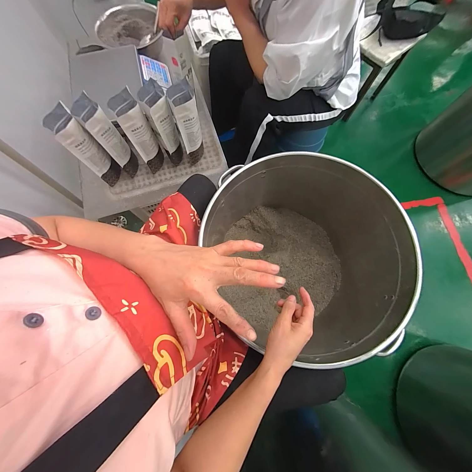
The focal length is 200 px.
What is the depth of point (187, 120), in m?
0.565
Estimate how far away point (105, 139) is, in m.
0.554
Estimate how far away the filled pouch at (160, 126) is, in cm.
58.7
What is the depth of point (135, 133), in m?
0.559
